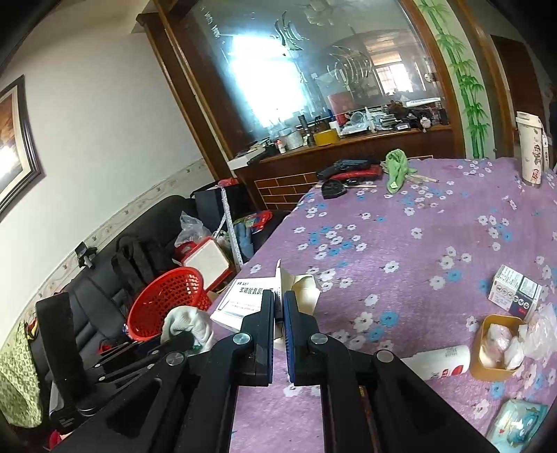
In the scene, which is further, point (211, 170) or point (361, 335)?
point (211, 170)

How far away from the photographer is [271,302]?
111 millimetres

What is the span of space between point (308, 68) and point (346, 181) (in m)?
0.70

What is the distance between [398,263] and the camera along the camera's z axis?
28.3 centimetres

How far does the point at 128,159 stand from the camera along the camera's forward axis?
46.54 inches

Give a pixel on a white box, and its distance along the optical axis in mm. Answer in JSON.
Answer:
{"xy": [244, 300], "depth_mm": 159}

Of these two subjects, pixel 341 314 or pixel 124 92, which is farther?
pixel 124 92

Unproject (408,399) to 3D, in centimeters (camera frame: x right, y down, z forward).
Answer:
(4.3, 5.2, 4.5)

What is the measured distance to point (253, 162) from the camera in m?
1.09

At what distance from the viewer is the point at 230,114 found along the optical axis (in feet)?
3.92

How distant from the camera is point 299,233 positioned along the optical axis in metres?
0.47

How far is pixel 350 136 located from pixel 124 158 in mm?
1444

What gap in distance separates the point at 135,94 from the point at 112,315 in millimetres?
1611

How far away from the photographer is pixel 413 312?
0.21m

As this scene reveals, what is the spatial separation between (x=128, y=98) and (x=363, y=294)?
6.279ft

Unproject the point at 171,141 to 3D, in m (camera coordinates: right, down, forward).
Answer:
(-0.817, -0.783, 1.413)

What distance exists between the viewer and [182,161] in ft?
4.95

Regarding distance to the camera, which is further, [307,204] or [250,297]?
[307,204]
